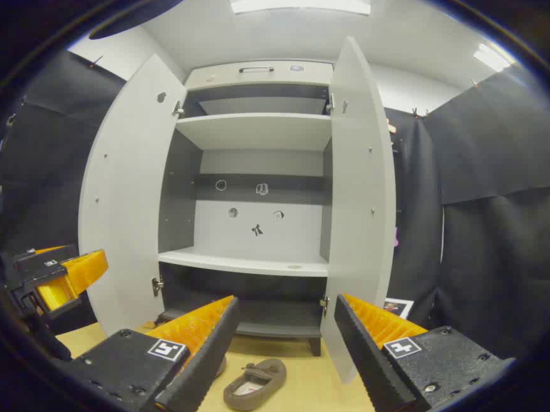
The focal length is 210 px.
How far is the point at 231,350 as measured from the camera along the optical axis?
1.434ft

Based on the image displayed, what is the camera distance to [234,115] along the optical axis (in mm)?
525

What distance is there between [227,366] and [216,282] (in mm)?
387

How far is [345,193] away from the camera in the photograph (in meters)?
0.369

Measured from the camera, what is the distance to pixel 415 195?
2.951 ft

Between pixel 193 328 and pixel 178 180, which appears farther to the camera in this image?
pixel 178 180

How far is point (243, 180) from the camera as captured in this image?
2.482 feet

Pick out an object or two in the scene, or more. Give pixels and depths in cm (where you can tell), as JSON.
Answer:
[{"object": "small card", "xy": [397, 308], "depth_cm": 51.8}, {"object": "cabinet", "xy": [249, 261]}]

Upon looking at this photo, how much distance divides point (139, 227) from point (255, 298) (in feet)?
1.540

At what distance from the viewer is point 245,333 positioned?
0.409 m

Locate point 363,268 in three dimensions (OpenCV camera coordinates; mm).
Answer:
(121, 95, 244)

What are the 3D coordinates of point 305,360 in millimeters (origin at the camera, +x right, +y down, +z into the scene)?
(80, 480, 396)

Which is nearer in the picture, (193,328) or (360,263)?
(193,328)

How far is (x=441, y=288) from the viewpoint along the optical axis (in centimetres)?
76.1

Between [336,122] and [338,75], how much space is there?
0.537 feet

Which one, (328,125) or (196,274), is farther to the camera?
(196,274)

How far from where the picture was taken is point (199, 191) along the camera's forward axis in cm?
76.6

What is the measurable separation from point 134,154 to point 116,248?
24.0 cm
